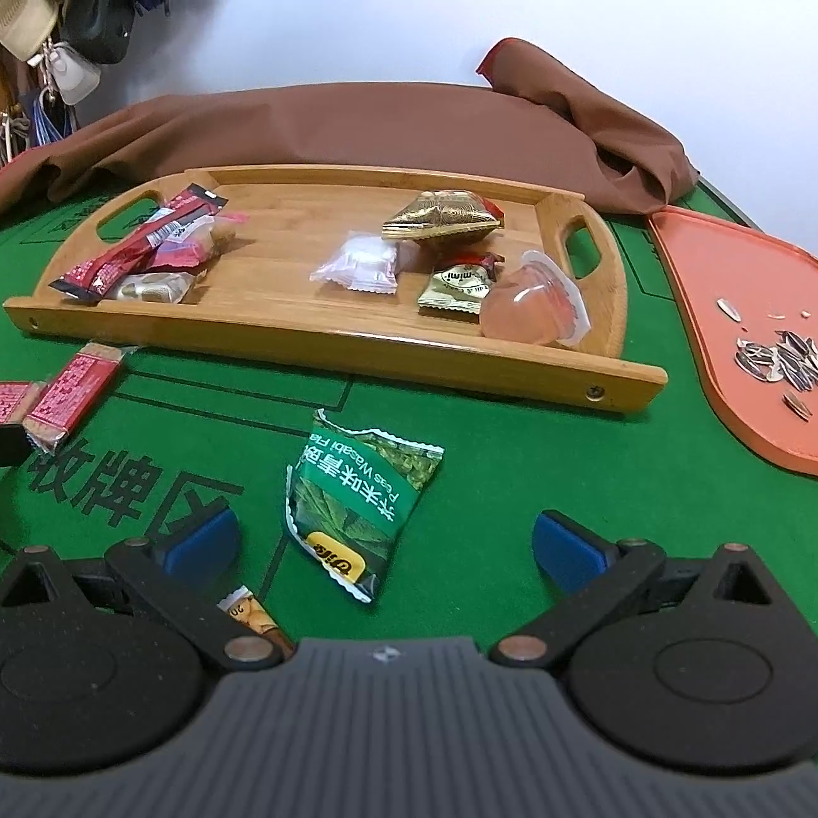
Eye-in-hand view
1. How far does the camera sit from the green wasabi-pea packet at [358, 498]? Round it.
It's roughly 6 in from the lens.
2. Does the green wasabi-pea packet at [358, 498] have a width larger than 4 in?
No
